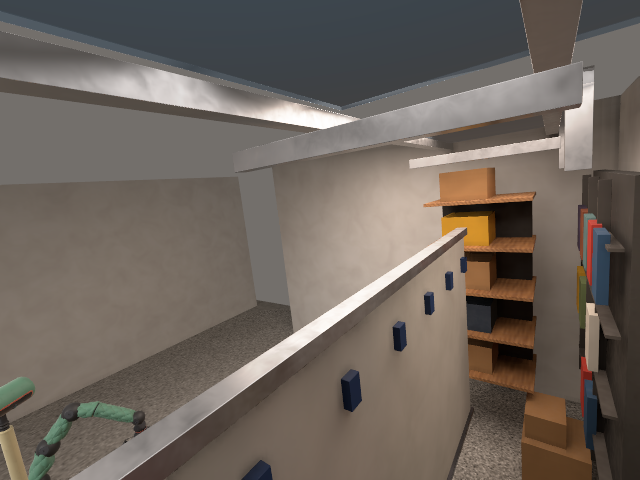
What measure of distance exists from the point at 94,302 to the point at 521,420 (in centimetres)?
611.3

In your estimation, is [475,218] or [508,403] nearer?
[475,218]

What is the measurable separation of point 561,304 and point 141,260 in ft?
20.553

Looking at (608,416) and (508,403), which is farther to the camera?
(508,403)

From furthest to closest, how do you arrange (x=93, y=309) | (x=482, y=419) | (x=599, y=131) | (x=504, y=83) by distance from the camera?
(x=93, y=309)
(x=482, y=419)
(x=599, y=131)
(x=504, y=83)

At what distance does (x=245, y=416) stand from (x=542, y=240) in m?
3.781

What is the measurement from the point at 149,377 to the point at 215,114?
526.4cm

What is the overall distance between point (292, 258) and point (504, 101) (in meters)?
5.077

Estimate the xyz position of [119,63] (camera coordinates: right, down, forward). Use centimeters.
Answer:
(-55.0, -48.4, 85.0)

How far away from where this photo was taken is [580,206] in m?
2.685

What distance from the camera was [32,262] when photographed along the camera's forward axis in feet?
14.480

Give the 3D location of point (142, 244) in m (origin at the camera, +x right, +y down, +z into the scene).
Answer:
(-3.207, 0.081, 5.599)

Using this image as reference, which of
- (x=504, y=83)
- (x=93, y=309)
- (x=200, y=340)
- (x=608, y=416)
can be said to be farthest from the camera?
(x=200, y=340)

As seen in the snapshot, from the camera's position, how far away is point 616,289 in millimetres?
1782

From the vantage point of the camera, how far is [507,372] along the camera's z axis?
117.25 inches

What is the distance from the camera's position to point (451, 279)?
1821 millimetres

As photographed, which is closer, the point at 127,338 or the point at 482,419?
the point at 482,419

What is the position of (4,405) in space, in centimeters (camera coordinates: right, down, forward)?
(-140.2, 73.5, 137.7)

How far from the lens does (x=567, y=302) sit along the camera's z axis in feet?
10.993

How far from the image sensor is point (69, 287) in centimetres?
475.3

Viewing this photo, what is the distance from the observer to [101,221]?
5088 millimetres

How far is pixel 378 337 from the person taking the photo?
112.2 cm

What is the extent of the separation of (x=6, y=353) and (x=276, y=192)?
4.434m
